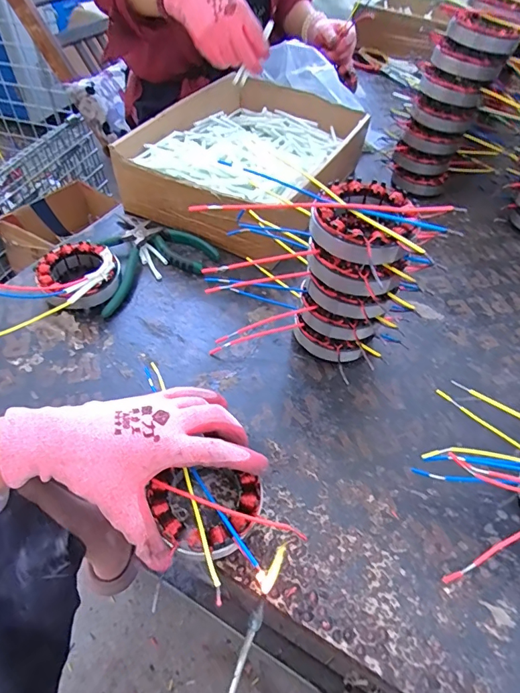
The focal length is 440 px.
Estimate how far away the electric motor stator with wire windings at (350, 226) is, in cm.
35.8
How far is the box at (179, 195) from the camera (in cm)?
63.1
